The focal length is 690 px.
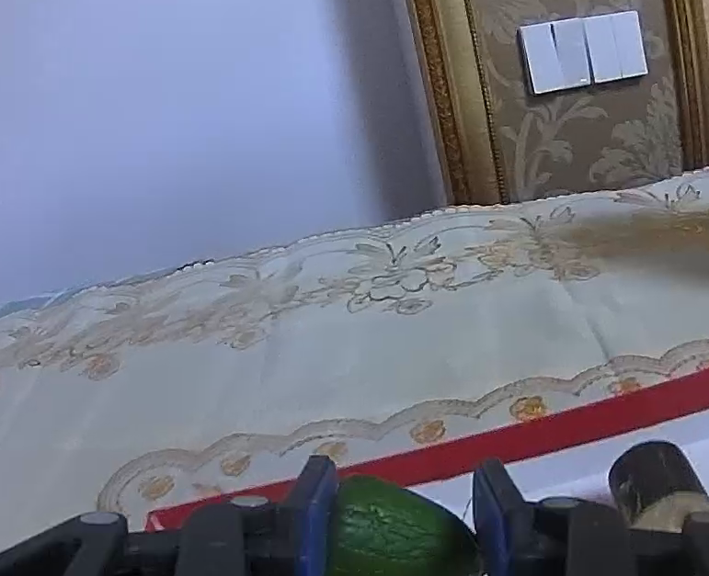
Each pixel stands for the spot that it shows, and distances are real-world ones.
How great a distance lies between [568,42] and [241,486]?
724mm

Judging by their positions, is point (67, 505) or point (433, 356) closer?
point (67, 505)

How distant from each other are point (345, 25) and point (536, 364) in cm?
65.0

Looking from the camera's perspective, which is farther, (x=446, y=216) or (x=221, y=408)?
(x=446, y=216)

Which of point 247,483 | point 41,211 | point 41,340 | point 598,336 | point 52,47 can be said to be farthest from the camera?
point 41,211

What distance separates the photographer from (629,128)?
886 mm

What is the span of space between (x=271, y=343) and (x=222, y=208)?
19.63 inches

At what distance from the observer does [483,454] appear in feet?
0.930

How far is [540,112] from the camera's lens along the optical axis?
2.829ft

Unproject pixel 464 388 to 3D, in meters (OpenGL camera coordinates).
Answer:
(0.062, -0.056, -0.380)

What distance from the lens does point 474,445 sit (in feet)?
0.929

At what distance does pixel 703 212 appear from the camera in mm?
524

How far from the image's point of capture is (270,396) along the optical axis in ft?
1.385

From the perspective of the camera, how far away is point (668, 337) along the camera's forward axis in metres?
0.373

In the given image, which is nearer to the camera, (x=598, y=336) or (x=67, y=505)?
(x=67, y=505)

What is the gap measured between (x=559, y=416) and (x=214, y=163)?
0.736 meters

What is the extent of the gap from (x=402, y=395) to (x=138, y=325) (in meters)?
0.287

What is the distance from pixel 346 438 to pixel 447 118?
1.881 ft

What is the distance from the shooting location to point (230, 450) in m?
0.378

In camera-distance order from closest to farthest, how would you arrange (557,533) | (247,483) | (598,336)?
(557,533) < (247,483) < (598,336)

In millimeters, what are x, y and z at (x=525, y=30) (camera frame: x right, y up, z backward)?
(214, 331, -816)

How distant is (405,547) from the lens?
130 mm

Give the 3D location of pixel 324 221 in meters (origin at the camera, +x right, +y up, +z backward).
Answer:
(-0.044, 0.094, -0.974)
